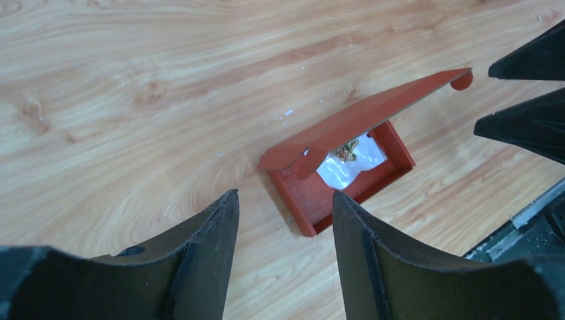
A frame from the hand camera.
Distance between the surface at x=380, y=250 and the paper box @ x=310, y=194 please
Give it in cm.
19.3 centimetres
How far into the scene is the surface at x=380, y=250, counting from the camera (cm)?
7.8 centimetres
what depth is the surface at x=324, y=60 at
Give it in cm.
30.9 centimetres
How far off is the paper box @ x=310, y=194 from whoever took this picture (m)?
0.271 metres
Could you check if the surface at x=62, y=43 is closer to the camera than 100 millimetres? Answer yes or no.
no
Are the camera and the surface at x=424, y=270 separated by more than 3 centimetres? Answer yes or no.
yes
